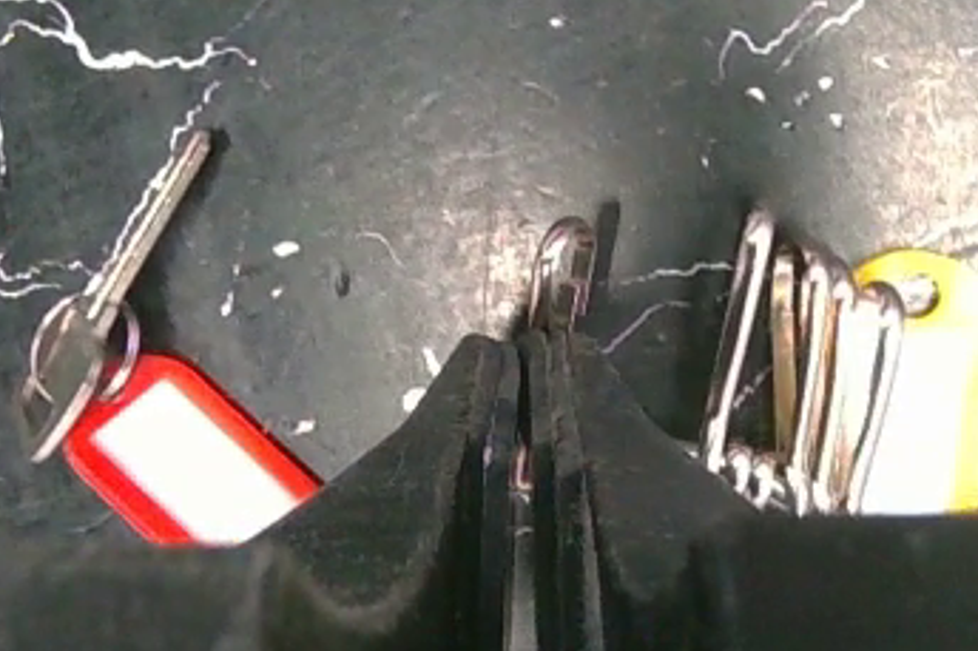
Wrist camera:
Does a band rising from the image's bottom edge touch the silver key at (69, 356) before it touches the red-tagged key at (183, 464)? no
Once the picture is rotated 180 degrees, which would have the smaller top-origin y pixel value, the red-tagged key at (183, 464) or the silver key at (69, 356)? the red-tagged key
